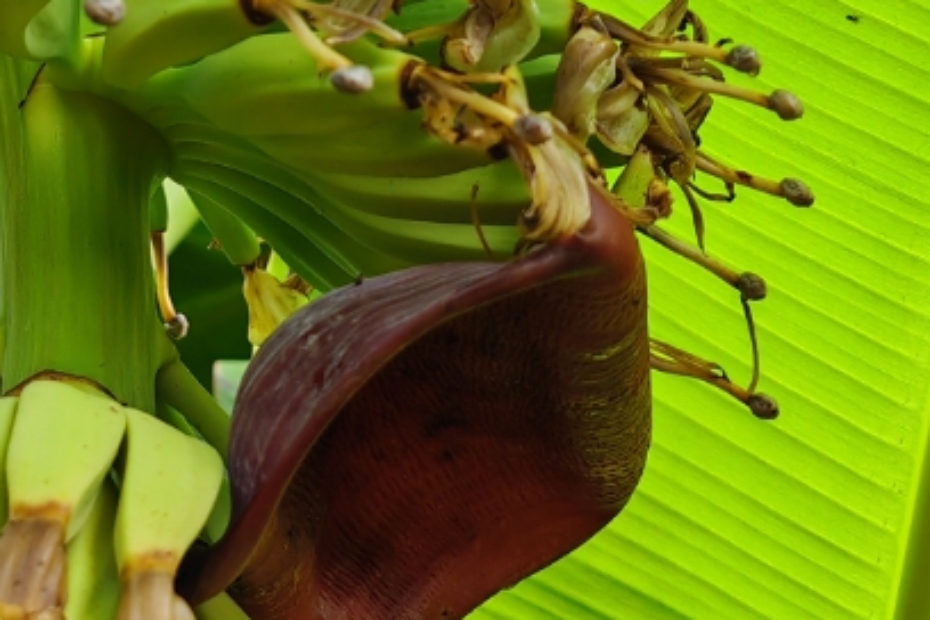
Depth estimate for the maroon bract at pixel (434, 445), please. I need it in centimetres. 74.8
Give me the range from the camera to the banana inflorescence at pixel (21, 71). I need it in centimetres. 86.6
